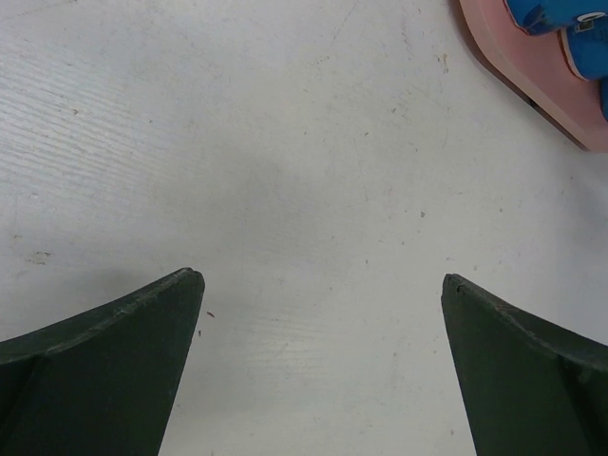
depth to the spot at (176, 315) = 12.9 cm.
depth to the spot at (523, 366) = 8.1 cm.
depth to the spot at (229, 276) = 24.2 cm.
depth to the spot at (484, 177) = 37.8 cm.
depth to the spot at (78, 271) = 20.0 cm.
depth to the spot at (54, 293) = 19.5 cm.
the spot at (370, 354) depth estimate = 30.9 cm.
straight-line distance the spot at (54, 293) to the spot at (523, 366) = 19.6 cm.
